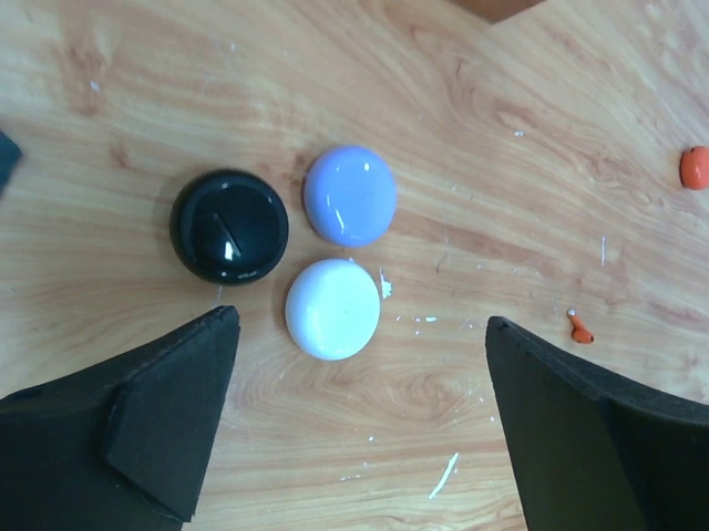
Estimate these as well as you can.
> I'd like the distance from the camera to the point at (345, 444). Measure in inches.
~9.3 in.
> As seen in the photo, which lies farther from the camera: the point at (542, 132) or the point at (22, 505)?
The point at (542, 132).
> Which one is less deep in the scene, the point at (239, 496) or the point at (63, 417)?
The point at (63, 417).
